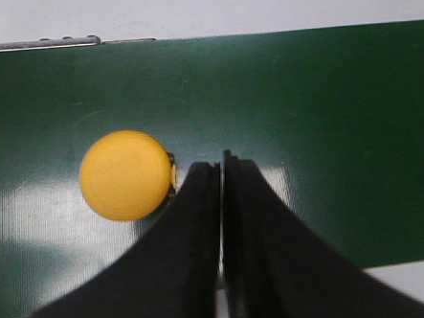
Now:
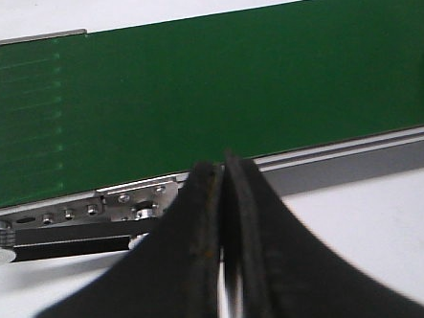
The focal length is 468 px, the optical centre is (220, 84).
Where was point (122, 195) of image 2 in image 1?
hidden
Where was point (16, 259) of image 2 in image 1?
out of view
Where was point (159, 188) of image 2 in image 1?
hidden
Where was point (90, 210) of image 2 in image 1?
out of view
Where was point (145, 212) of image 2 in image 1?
hidden
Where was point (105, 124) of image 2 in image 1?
hidden
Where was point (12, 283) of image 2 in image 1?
out of view
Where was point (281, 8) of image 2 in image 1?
[373, 28]
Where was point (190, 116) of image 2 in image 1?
hidden
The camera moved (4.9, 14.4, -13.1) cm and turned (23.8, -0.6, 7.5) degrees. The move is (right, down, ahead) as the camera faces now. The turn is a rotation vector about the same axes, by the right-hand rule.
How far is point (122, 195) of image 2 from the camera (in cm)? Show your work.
Same point in image 1: hidden, so can't triangulate
Estimated depth ≈ 31.3 cm
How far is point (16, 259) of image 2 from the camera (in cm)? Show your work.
Same point in image 1: out of view, so can't triangulate
Estimated depth ≈ 30.1 cm
